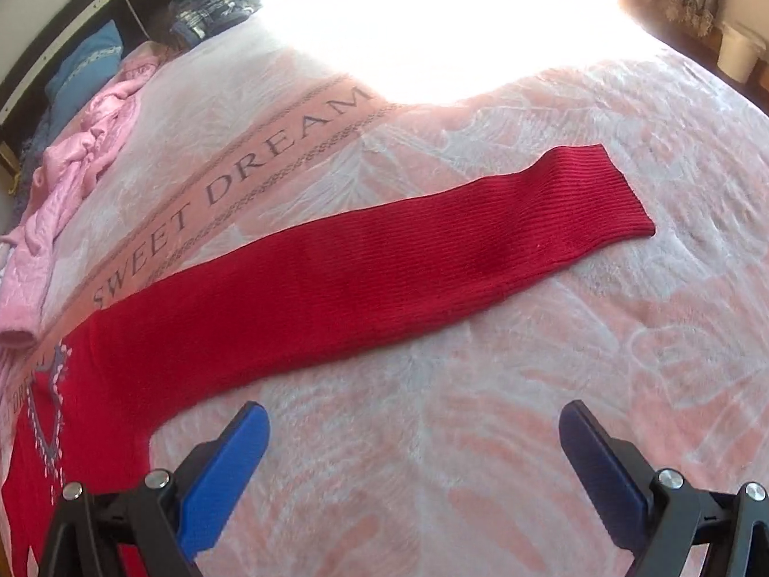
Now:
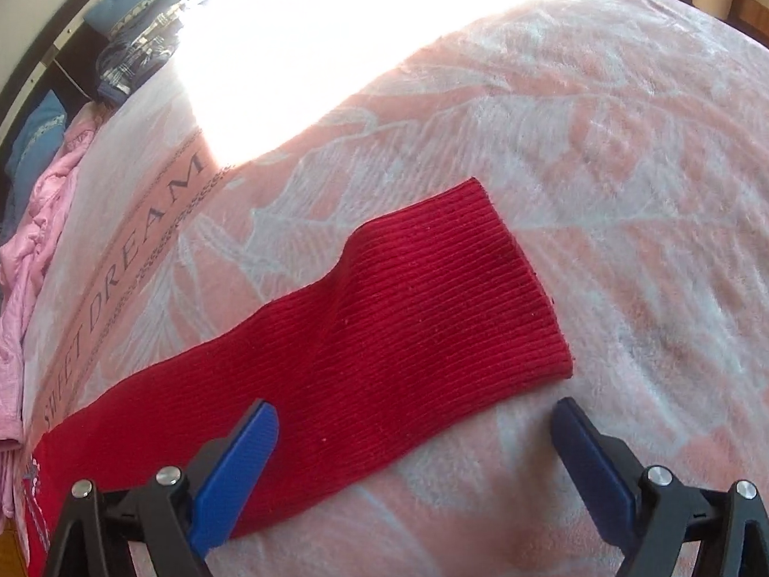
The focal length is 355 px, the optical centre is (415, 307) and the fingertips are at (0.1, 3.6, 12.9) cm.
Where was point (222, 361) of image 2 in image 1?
[441, 207]
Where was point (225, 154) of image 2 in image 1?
[389, 94]
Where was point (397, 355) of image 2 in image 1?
[575, 211]
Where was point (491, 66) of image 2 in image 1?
[596, 91]
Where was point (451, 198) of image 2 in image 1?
[593, 149]
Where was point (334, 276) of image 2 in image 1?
[535, 169]
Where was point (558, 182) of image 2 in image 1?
[638, 157]
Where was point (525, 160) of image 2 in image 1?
[621, 144]
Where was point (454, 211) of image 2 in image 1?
[596, 155]
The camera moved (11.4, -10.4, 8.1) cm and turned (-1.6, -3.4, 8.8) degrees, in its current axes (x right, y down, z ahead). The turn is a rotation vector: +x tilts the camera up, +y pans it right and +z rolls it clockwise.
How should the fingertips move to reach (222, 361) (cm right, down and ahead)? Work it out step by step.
Same point in image 1: (441, 207)
Lens distortion: too large to triangulate
Depth by eye ~ 15.3 cm
Right of the camera ~ -9.4 cm
Down from the camera ~ 2.6 cm
Offset = (right, down, depth) - fingertips = (-9.4, 2.6, 15.3) - (0.1, 3.6, 12.9) = (-9.5, -1.0, 2.4) cm
Is that point where the fingertips would close? no
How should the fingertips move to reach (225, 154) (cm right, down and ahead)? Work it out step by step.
Same point in image 1: (389, 94)
Lens distortion: too large to triangulate
Depth by eye ~ 22.9 cm
Right of the camera ~ -14.8 cm
Down from the camera ~ -12.0 cm
Offset = (right, down, depth) - fingertips = (-14.8, -12.0, 22.9) - (0.1, 3.6, 12.9) = (-14.9, -15.6, 10.0) cm
Is that point where the fingertips would close? no
